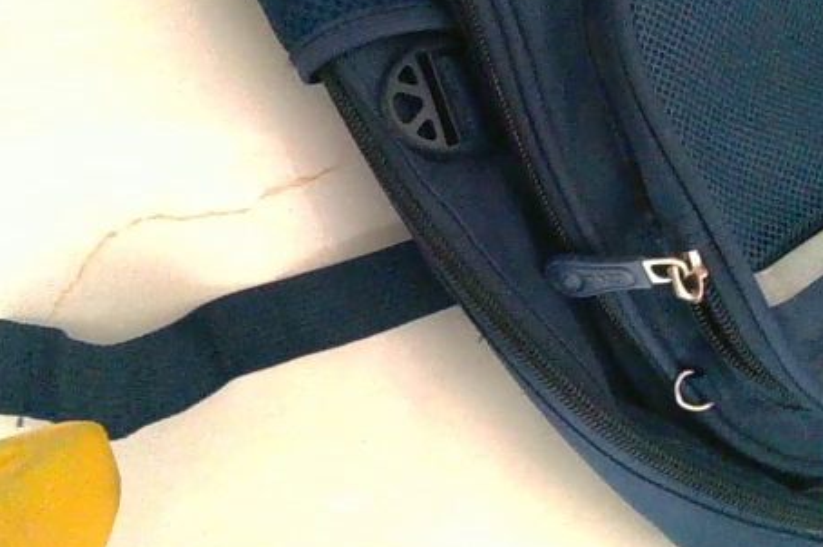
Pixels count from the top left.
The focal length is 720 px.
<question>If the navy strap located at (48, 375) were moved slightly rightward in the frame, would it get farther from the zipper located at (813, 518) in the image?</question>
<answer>no</answer>
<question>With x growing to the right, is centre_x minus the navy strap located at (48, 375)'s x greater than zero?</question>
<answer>yes</answer>
